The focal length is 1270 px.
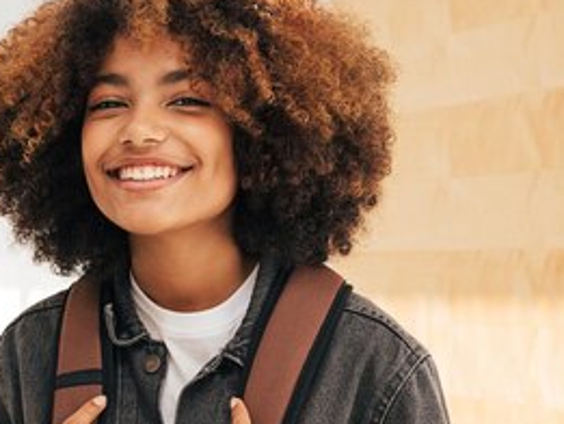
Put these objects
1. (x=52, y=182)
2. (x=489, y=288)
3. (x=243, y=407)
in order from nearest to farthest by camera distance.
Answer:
(x=243, y=407) < (x=52, y=182) < (x=489, y=288)

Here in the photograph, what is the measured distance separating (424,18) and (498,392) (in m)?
0.79

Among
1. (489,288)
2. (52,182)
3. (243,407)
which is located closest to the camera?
(243,407)

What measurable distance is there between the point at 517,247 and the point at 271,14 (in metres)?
1.06

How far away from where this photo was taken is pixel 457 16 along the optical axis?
2621 millimetres

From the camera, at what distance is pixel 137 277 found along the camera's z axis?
1.51 metres

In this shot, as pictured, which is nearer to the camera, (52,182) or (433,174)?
(52,182)

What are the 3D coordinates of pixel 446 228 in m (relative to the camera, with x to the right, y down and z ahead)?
(0.33, 0.03, 2.64)

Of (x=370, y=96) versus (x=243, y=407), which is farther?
(x=370, y=96)

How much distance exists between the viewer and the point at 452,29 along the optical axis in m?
2.63

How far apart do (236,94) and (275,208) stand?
0.14 meters

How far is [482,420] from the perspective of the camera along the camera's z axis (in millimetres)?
2547

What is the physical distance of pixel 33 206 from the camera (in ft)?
5.29

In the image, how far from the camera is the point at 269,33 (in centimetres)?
152

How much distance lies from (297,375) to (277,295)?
12 cm

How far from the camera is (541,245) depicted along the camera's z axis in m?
2.37

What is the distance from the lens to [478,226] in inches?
100

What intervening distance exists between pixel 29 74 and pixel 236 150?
276 mm

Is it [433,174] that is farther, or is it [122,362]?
[433,174]

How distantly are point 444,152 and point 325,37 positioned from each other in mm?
1113

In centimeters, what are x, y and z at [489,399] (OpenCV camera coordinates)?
(40, 37, 253)

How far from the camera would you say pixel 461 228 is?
2595 mm

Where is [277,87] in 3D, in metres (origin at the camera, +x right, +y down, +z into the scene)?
(-0.01, -0.15, 1.50)
